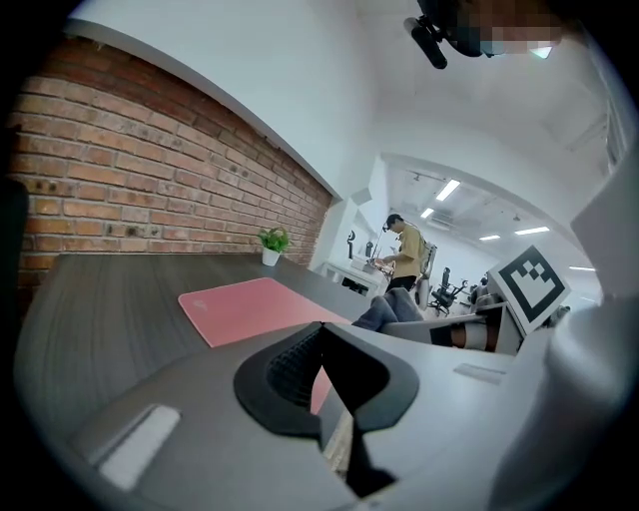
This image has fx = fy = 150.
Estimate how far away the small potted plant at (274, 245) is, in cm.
87.0
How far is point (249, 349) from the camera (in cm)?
6.2
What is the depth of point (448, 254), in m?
3.890
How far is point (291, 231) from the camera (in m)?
1.222
